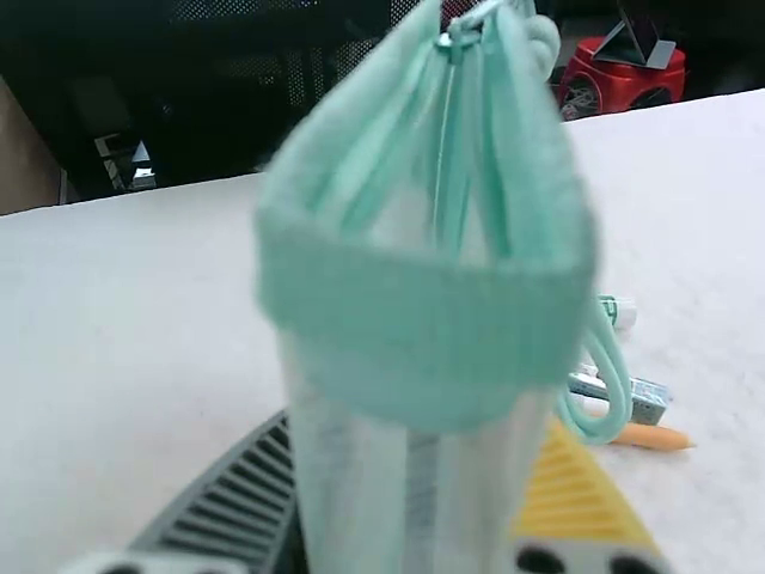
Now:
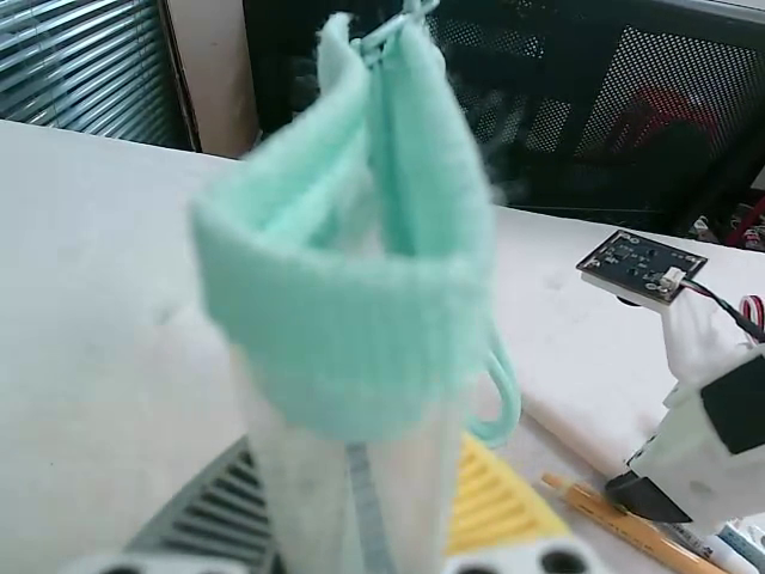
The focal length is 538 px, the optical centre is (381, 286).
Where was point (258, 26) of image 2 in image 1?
[12, 58]
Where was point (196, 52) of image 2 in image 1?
out of view
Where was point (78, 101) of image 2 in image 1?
out of view
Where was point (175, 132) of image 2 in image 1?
out of view
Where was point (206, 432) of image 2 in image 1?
[55, 506]
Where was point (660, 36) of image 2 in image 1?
out of view
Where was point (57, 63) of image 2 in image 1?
out of view
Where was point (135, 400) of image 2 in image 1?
out of view
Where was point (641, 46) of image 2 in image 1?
out of view
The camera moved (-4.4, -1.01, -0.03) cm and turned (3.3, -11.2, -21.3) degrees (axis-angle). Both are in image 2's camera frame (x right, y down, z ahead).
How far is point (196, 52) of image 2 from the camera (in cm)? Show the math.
Match in image 1: out of view, so can't triangulate
Depth ≈ 96.4 cm
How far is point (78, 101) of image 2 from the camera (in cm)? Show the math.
Match in image 1: out of view, so can't triangulate
Depth ≈ 81.7 cm
